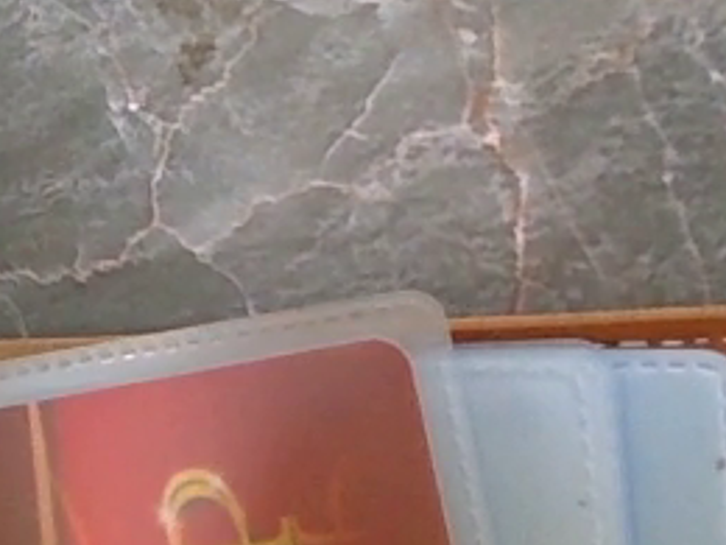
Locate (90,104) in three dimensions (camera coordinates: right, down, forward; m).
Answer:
(-0.026, -0.016, 0.103)

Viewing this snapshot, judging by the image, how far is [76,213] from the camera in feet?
0.34

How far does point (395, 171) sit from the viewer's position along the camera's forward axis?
0.10 m

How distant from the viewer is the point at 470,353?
8.7 cm

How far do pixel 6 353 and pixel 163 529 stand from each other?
27 millimetres

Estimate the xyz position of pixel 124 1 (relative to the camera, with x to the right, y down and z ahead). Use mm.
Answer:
(-22, -25, 101)

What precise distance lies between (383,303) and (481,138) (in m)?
0.02

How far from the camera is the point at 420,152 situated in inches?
3.73

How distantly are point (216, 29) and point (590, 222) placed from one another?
38 millimetres

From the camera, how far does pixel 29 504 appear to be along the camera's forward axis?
0.10 meters

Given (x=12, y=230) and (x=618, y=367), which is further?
(x=12, y=230)

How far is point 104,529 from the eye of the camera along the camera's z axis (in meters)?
0.10

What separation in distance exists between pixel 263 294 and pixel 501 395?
1.02 inches

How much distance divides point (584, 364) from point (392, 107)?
2.8cm

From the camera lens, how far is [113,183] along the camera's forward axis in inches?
4.07

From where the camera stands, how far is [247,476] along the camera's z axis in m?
0.09

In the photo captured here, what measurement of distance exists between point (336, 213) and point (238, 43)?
0.058 ft

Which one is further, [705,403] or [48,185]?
[48,185]

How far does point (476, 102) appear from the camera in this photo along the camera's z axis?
9.3cm

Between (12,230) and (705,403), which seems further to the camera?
(12,230)

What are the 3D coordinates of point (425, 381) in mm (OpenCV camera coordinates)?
(5, 9, 86)
